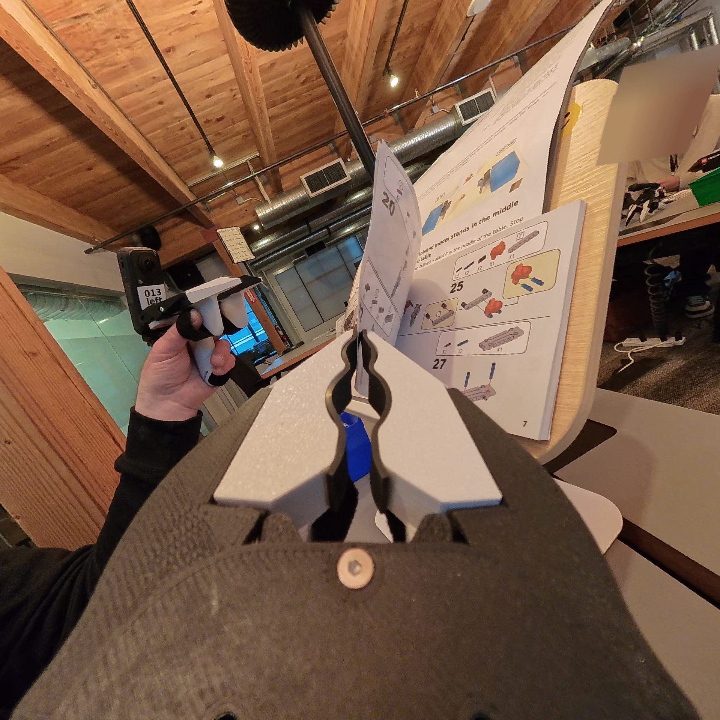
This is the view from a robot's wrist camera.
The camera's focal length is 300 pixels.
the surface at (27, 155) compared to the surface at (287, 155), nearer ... The surface at (27, 155).
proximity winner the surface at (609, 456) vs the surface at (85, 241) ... The surface at (609, 456).
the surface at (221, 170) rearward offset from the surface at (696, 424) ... 3.92 m.
